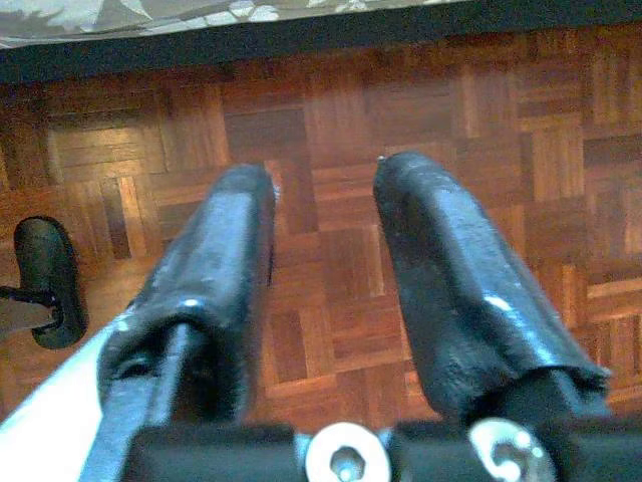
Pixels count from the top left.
<question>Along the camera's viewing axis, how much farther is pixel column 607, row 279 than pixel column 87, row 246?</question>
<answer>approximately 0.149 m</answer>
<question>Is pixel column 299, row 186 more distant from the camera than 0.3 m? True or false?</question>
<answer>true</answer>
<question>Depth to pixel column 223, row 130, please.</question>
<answer>approximately 0.655 m</answer>
<question>distance camera pixel column 334, row 231</question>
<answer>approximately 0.703 m</answer>
<question>Estimate the true distance between pixel column 223, row 130 and pixel column 334, row 231.</question>
<answer>approximately 0.251 m</answer>
